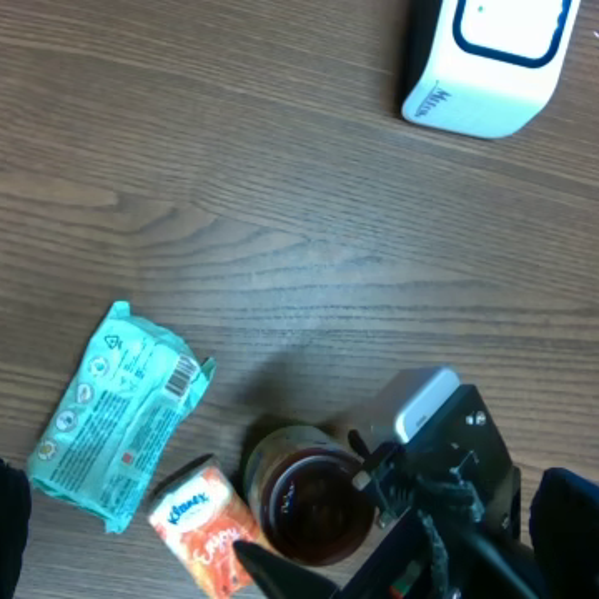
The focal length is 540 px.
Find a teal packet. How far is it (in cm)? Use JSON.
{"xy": [142, 380], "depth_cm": 33.5}
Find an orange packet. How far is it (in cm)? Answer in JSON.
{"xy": [200, 518], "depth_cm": 32.8}
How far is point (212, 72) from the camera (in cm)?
37.1
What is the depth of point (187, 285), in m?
0.361
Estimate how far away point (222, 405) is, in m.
0.361
